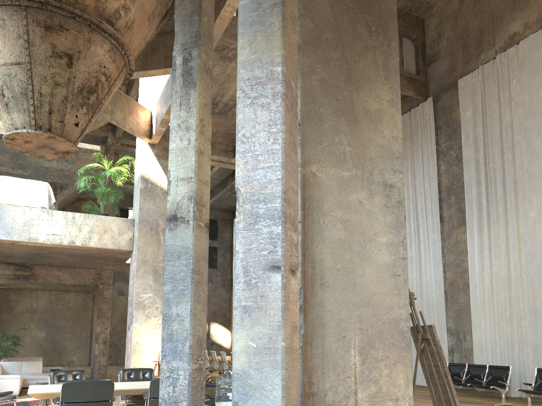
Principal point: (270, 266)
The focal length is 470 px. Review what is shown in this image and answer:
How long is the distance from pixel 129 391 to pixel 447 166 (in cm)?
1100

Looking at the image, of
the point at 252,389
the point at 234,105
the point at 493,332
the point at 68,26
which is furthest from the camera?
the point at 234,105

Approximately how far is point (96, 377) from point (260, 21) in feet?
49.9

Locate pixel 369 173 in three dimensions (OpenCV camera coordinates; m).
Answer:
(0.86, -0.81, 4.07)

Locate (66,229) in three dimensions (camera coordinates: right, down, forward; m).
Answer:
(-4.25, -0.75, 9.70)

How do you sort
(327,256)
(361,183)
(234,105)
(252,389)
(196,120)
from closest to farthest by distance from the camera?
(252,389) < (327,256) < (361,183) < (196,120) < (234,105)

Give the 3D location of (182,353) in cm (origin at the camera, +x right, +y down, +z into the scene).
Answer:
(-81, 81, 428)

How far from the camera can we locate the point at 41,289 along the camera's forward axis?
2352cm

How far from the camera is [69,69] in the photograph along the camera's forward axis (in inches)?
204

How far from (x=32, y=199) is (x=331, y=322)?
8737mm

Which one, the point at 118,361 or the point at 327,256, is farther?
the point at 118,361

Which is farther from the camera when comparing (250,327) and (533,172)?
(533,172)

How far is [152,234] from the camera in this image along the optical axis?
33.1 feet

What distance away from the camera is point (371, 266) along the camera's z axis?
394 centimetres

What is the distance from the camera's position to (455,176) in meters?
13.2

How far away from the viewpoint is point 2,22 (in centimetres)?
488

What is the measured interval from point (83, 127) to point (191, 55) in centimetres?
176

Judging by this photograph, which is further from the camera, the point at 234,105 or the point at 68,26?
the point at 234,105

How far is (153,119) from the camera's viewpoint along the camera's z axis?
10.1m

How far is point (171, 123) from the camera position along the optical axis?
15.4ft

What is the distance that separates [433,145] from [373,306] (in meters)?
11.5

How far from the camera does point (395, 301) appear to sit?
4.00 meters

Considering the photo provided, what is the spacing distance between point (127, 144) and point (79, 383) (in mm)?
13975
